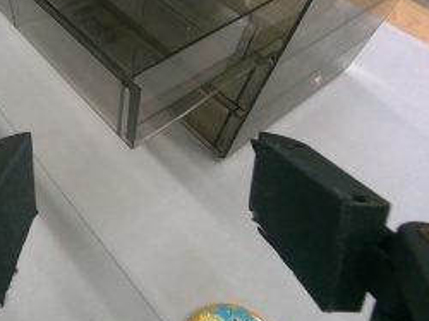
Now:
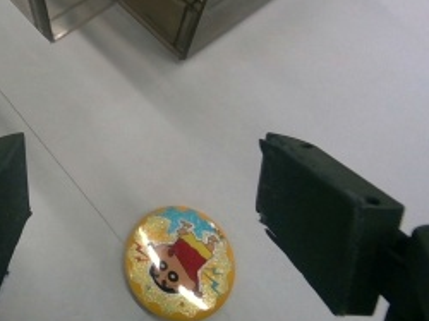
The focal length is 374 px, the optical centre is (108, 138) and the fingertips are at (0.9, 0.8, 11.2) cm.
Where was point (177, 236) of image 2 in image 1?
out of view
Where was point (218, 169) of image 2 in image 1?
[263, 265]
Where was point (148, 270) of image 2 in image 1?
out of view
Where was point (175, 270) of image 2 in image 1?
out of view
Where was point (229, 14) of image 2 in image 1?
[264, 119]
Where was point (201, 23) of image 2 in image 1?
[244, 127]
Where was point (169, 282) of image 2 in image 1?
out of view
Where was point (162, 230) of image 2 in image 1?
out of view
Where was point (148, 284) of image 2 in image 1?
out of view
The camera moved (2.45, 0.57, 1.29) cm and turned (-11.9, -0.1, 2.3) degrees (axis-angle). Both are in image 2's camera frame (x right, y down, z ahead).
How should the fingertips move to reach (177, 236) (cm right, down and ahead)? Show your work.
In image 1: out of view, so can't triangulate
Depth ≈ 14.8 cm
Right of the camera = (x - centre x) * depth / focal length = (177 - 108) * 14.8 / 374 = 2.7 cm
Down from the camera = (y - centre y) * depth / focal length = (236 - 138) * 14.8 / 374 = 3.9 cm
From the fingertips = (right, down, depth) - fingertips = (2.7, 3.9, 14.8) - (0.9, 0.8, 11.2) = (1.8, 3.1, 3.6) cm
Would the fingertips close on that exact spot? no
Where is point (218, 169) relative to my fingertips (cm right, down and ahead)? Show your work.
In image 1: (263, 265)
Lens distortion: small
Corrected for the turn = (263, 265) rotated by (11.9, 0.1, -2.3) degrees = (260, 177)
Shift in x = 260 - 218 = 42 px
Pixels from centre = 260 - 108 = 152 px
Depth = (focal length * move right - pixels from centre * move ahead) / shift = (374 * 2.45 - 152 * 1.29) / 42 = (916.3 - 196.08) / 42 = 720.22 / 42 = 17.1 cm
Right of the camera = (x - centre x) * depth / focal length = (218 - 108) * 17.1 / 374 = 5.0 cm
Down from the camera = (y - centre y) * depth / focal length = (169 - 138) * 17.1 / 374 = 1.4 cm
From the fingertips = (right, down, depth) - fingertips = (5.0, 1.4, 17.1) - (0.9, 0.8, 11.2) = (4.1, 0.6, 5.9) cm
Would the fingertips close on that exact spot? no
